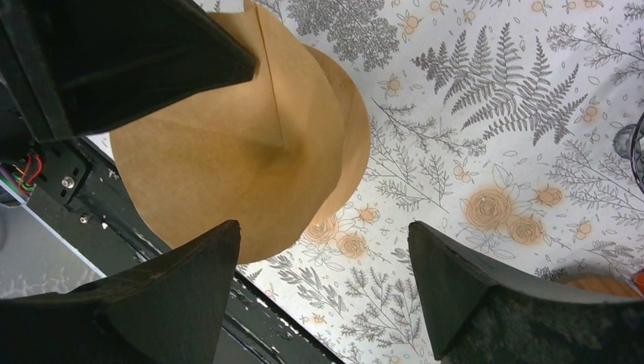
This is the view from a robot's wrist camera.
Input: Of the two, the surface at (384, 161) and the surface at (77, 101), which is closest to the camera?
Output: the surface at (77, 101)
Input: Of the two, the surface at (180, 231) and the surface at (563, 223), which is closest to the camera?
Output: the surface at (180, 231)
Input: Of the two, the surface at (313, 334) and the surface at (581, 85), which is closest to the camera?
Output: the surface at (581, 85)
